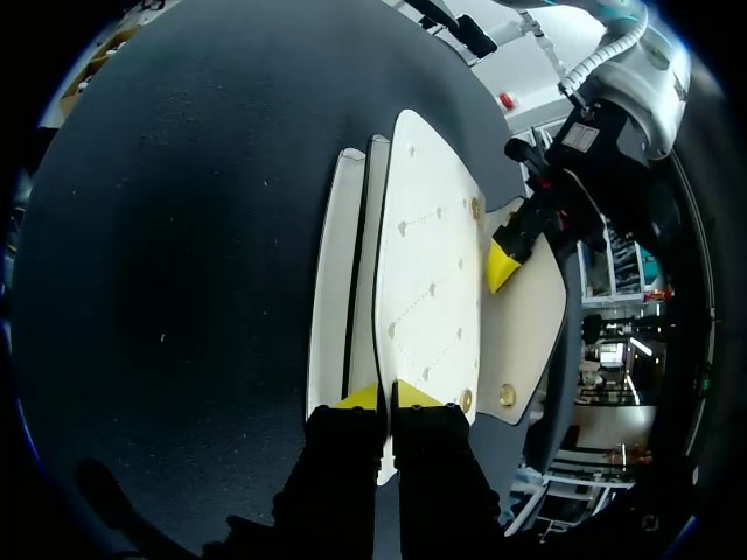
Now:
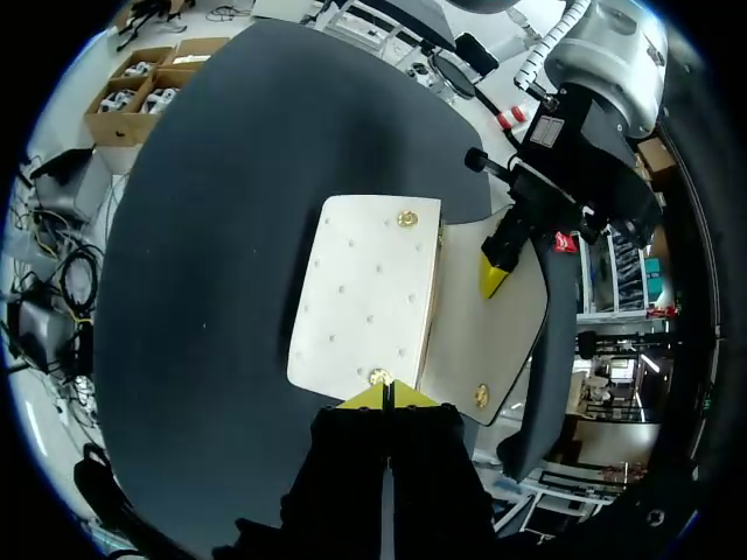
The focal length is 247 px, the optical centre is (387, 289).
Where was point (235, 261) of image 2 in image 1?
[225, 204]
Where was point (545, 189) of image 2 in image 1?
moved
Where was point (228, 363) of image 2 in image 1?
[219, 414]
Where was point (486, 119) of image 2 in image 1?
hidden
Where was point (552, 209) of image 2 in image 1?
moved
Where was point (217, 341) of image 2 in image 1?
[192, 371]
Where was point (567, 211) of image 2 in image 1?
moved
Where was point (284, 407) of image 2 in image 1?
hidden
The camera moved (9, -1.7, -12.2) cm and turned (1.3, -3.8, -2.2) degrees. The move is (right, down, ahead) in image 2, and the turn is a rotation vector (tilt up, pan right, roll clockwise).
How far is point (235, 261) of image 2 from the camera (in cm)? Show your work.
Same point in image 1: (225, 204)
Lens distortion: too large to triangulate
Depth ~ 23.6 cm
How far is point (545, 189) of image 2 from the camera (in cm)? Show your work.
Same point in image 1: it moved, so can't triangulate
Depth ~ 13.0 cm
